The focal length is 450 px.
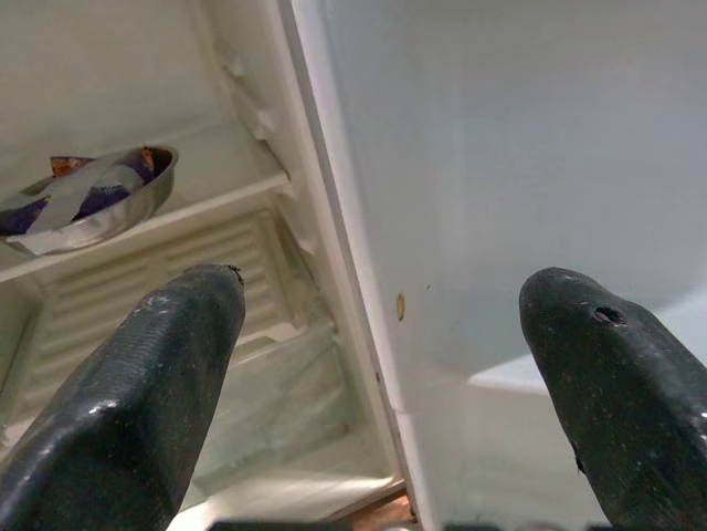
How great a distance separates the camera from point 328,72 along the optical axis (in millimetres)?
149

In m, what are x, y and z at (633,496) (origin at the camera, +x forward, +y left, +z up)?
(0.065, -0.041, -0.034)

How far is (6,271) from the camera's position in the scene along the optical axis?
0.36 meters

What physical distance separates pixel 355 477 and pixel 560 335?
0.58 meters

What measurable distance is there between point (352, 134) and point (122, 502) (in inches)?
5.29

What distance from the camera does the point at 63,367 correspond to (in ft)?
1.64

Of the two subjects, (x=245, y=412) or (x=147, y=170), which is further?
(x=245, y=412)

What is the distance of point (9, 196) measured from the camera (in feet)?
1.32

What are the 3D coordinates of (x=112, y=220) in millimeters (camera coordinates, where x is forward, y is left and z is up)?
(357, 198, 35)

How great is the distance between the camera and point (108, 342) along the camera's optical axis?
0.07 meters

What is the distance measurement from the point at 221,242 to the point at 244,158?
0.21 meters

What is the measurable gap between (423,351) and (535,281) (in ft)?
0.50

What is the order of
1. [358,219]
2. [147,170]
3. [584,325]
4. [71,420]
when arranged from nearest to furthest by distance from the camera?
[71,420], [584,325], [358,219], [147,170]

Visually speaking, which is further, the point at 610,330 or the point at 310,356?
the point at 310,356

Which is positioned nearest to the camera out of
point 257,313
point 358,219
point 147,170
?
point 358,219

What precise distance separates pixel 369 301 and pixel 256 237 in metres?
0.45

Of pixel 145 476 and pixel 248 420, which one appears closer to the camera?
pixel 145 476

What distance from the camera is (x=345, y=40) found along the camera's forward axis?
0.480 ft

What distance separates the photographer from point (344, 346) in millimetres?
524

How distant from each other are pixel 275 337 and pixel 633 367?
1.484 ft

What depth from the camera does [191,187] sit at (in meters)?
0.41

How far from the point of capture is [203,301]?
3.11 inches

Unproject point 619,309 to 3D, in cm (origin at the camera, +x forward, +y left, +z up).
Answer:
(7.3, -4.3, -0.7)
